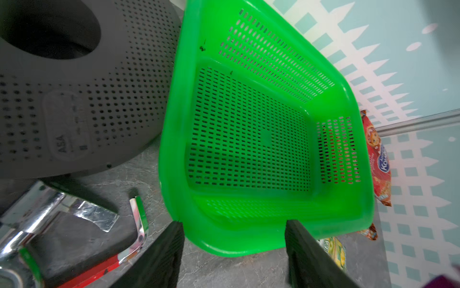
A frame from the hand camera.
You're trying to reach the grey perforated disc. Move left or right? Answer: Left
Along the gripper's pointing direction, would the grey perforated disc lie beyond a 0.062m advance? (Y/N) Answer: N
